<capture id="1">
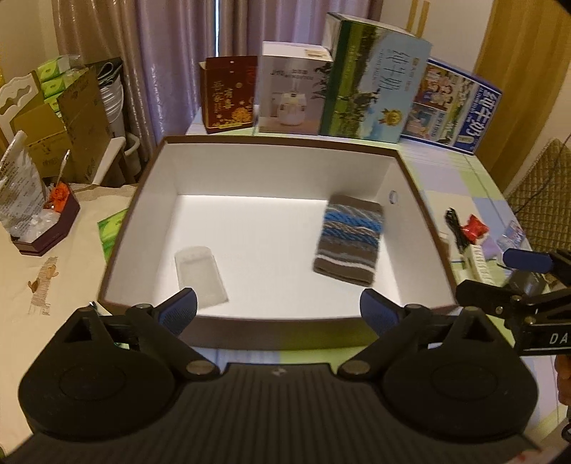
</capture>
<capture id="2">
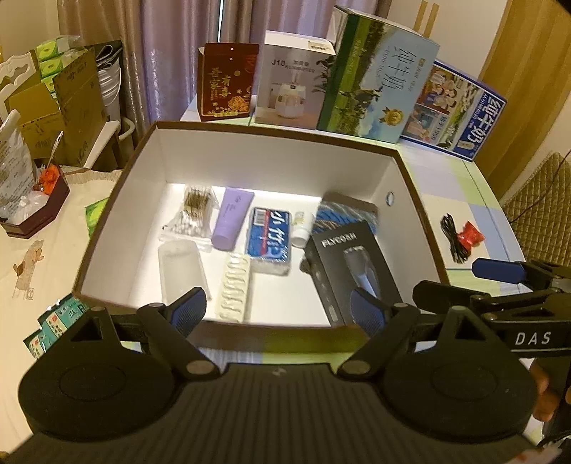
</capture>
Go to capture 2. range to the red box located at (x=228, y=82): 0.455 metres.
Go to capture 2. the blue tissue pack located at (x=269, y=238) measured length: 0.086 metres.
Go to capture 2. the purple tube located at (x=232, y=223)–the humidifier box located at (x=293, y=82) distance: 0.308 metres.
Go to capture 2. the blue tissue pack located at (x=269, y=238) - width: 0.054 metres.
